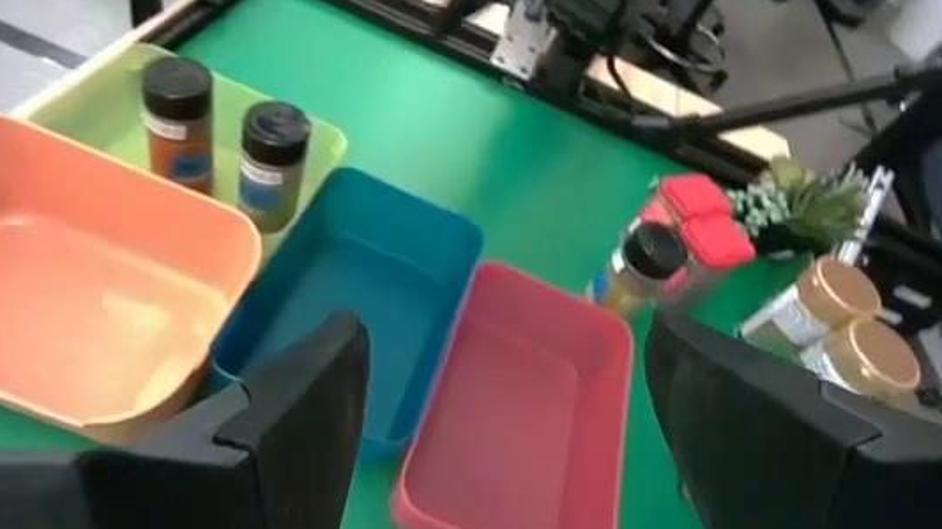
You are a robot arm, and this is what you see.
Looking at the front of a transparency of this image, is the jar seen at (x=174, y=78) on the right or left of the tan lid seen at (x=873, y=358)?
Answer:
left
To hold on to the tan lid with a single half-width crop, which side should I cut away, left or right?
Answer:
left
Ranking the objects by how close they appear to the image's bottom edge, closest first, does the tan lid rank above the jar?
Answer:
yes
